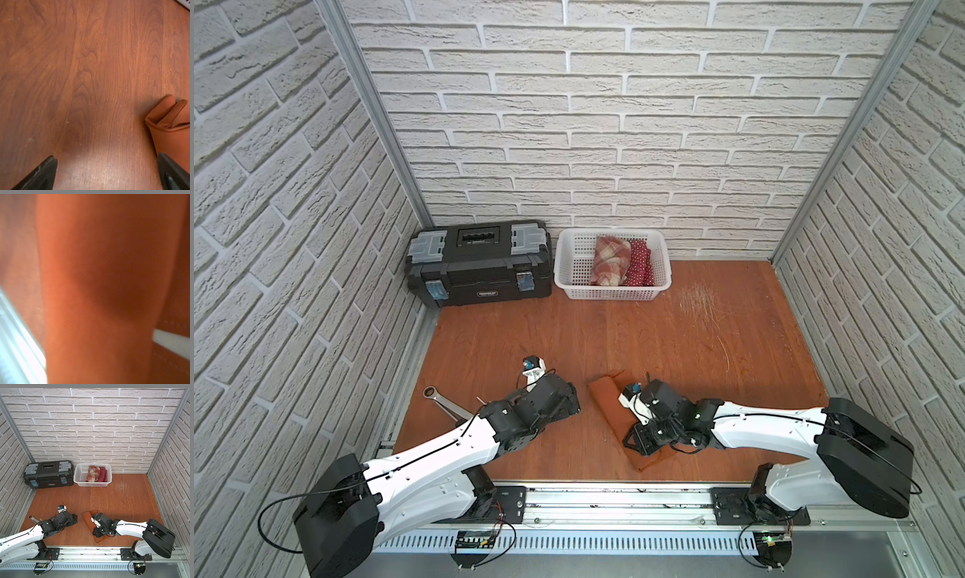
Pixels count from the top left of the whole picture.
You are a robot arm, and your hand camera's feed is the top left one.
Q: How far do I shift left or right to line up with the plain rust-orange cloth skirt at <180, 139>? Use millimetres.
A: right by 106 mm
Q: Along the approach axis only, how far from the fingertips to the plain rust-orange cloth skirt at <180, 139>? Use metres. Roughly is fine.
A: about 0.05 m
